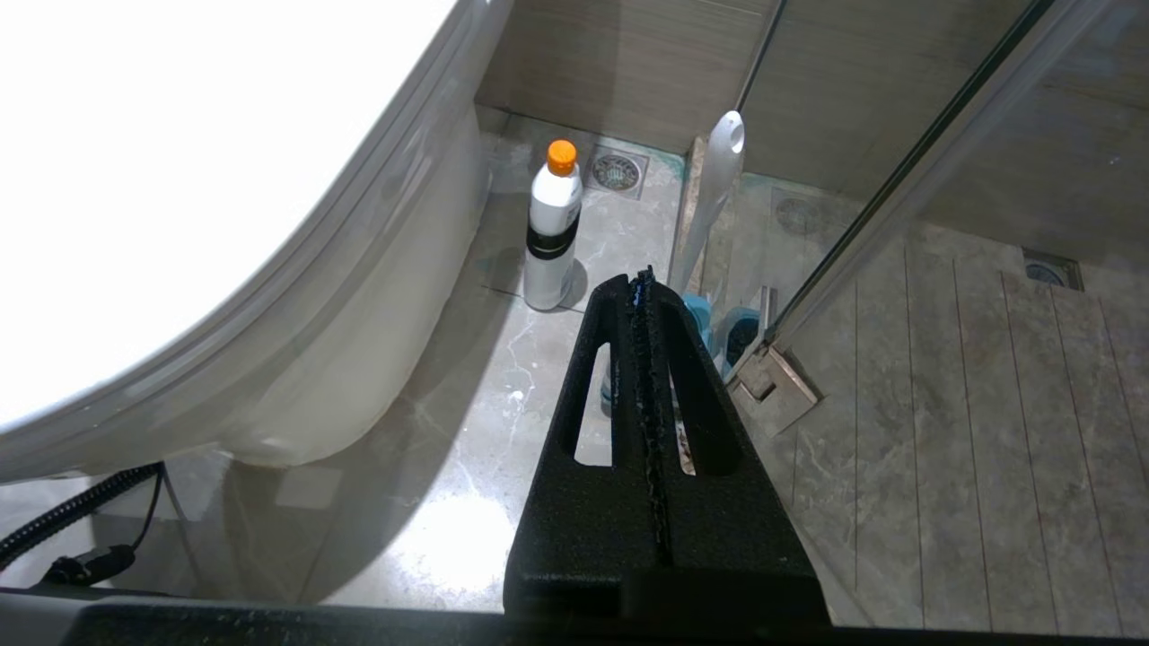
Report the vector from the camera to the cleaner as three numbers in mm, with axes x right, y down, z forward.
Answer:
(-21, -148, 635)
